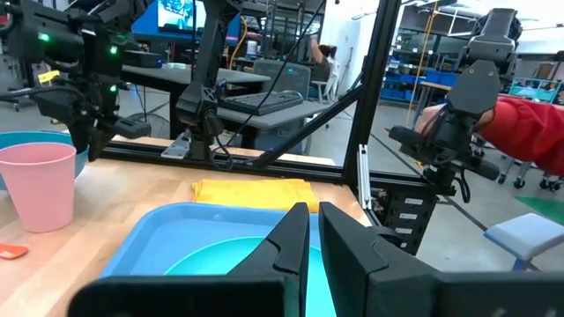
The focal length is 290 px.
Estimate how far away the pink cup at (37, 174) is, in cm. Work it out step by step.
Physical size ≈ 12.3 cm
Endpoints: (37, 143), (37, 232)
Apparent size = 232 - 143 = 89 px
Distance = focal length × physical size / apparent size = 290 × 12.3 / 89 = 40.1 cm
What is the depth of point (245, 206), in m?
0.481
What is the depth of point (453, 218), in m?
2.400
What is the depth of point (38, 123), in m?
3.063
